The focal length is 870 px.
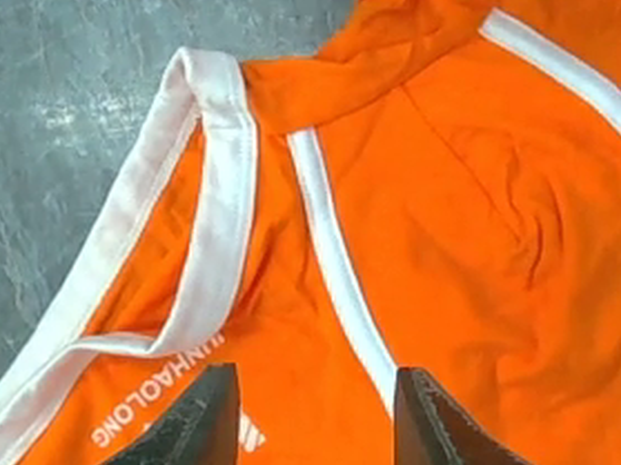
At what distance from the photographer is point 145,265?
0.948 feet

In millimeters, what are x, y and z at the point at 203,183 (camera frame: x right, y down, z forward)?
(-33, -15, 273)

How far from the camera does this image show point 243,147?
0.899ft

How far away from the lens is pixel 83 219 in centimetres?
29.9

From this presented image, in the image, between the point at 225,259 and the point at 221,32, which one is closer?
the point at 225,259

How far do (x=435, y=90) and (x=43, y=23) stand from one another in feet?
0.456

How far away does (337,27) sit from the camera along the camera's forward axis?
0.286 metres

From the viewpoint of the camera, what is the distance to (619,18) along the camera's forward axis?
26.4cm

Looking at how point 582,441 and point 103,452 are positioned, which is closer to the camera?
point 582,441

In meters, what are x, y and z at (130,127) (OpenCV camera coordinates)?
(-0.061, -0.035, 0.298)

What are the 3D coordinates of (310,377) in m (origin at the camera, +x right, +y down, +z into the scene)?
(0.000, 0.046, 0.273)

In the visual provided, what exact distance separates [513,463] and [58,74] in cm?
24.5

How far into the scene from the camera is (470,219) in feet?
0.875

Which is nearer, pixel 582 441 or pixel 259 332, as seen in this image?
pixel 582 441

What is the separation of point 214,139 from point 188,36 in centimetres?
4.4

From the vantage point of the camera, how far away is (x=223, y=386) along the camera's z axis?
0.137 metres

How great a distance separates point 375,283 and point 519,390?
0.054m

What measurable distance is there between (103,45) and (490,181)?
139 mm

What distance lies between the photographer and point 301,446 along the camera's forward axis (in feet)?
0.895

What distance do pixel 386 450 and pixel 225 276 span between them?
0.073m

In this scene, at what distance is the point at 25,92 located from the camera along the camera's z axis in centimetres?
30.6
